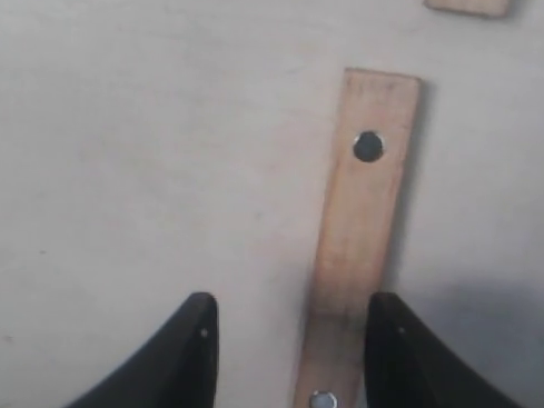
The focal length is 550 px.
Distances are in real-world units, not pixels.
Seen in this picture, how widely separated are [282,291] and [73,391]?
75mm

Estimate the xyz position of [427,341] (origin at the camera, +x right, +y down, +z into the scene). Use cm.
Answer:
(2.7, 2.4, 9.4)

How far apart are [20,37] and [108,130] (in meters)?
0.031

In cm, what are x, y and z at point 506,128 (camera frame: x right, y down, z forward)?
(5.7, -1.8, 13.0)

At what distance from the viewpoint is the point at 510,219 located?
13.7 centimetres

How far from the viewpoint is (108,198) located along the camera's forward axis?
0.152 metres

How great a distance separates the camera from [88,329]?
167mm

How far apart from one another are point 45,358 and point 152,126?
8.2cm

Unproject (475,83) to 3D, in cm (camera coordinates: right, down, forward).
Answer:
(4.8, -2.9, 12.8)

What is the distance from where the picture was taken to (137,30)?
13.7 cm

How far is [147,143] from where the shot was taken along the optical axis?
0.146 m

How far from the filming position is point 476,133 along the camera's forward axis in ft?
0.432

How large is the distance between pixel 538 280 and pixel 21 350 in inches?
5.92

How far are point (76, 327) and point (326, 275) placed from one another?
77 mm

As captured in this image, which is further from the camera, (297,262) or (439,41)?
(297,262)

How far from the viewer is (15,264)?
0.536ft

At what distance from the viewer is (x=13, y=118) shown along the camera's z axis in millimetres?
149

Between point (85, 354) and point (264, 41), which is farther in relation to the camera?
point (85, 354)

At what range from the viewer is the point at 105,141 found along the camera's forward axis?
5.80 inches

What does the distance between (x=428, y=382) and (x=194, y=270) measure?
8.7 centimetres
